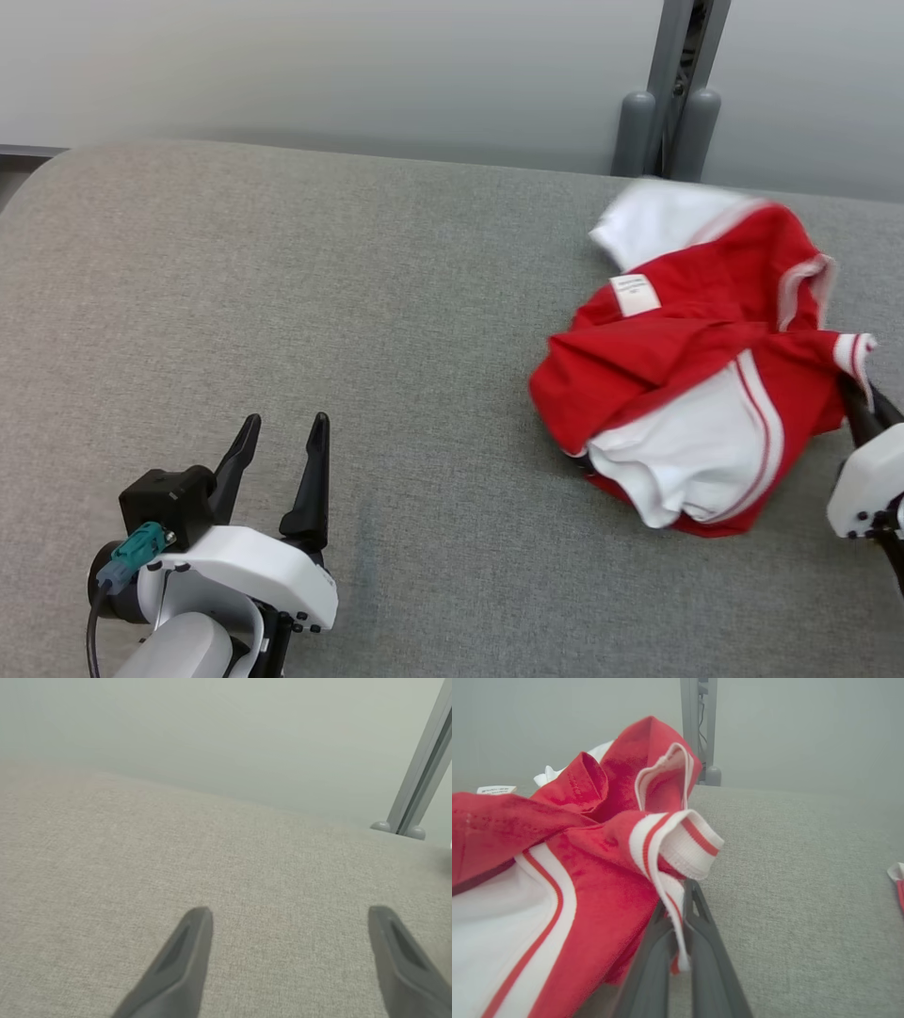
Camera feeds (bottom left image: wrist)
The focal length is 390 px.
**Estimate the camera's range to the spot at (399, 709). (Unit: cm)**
60.4 centimeters from the camera.

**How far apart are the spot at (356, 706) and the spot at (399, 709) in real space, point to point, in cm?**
About 7.1 centimeters apart.

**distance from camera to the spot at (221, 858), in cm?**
Depth: 31.7 centimeters.

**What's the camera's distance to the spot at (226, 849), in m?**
Around 0.331 meters.

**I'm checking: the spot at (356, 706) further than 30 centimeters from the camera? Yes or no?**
Yes.

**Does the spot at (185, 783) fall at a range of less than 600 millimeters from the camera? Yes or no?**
No.

